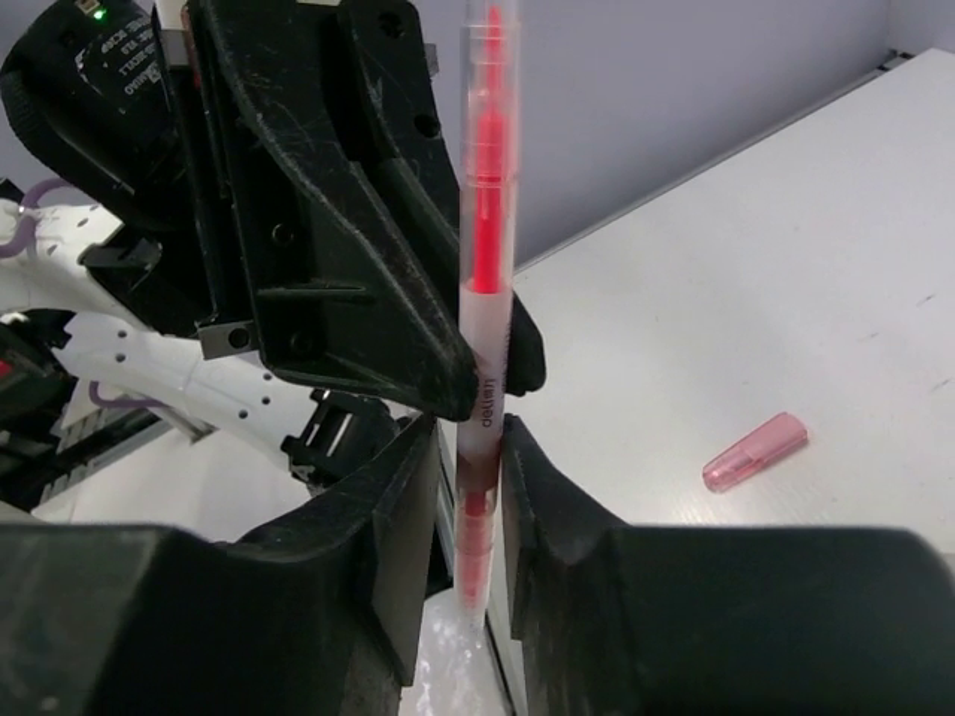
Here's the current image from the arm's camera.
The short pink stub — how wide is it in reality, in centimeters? 2.7 centimeters.
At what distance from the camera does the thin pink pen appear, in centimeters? 10.6 centimeters.
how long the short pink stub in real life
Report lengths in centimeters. 8.7 centimeters.
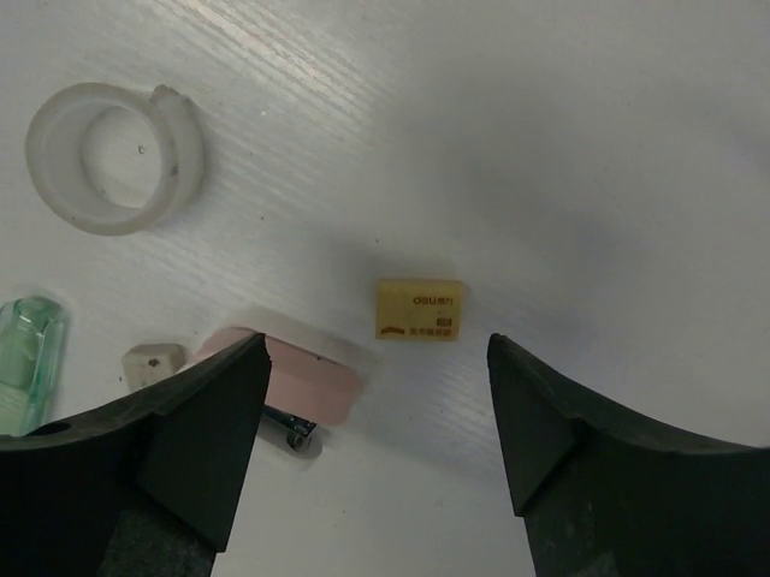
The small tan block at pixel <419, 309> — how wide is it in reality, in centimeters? 3.2 centimeters.
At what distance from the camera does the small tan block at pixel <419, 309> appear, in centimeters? 17.8 centimeters.
